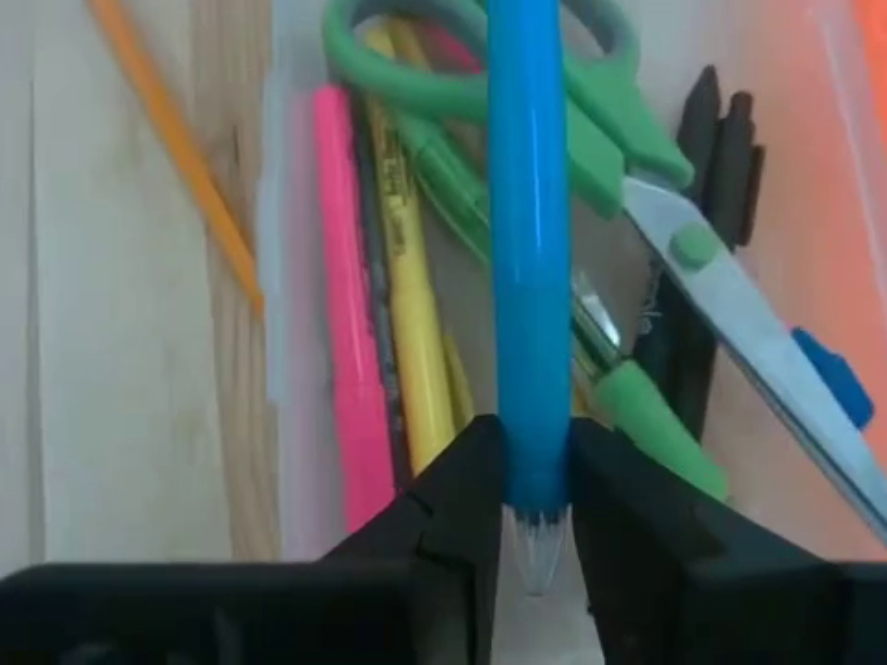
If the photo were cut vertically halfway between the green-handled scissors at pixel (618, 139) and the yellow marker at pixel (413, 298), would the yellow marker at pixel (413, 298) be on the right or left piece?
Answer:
left
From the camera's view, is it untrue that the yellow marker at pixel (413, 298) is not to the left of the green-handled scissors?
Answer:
yes
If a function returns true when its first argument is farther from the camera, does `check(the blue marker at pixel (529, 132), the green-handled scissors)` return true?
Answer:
no
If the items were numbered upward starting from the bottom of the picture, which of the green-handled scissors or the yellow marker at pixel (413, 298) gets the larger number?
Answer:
the green-handled scissors
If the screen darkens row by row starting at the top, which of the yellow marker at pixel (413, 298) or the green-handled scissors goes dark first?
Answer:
the green-handled scissors
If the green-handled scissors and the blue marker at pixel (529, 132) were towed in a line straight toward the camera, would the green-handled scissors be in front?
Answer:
no
